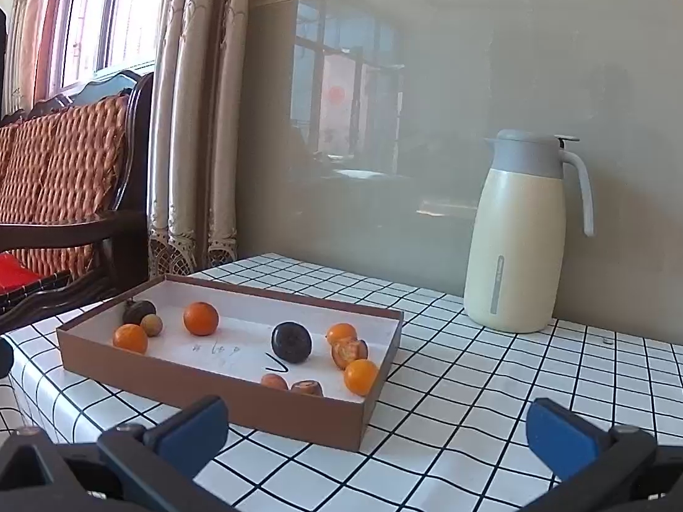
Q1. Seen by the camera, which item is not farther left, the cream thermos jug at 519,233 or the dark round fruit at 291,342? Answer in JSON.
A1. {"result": "the cream thermos jug"}

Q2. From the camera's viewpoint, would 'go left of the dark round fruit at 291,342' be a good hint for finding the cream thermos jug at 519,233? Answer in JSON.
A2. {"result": "no"}

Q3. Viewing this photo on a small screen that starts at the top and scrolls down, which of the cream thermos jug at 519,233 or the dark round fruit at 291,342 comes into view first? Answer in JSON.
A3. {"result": "the cream thermos jug"}

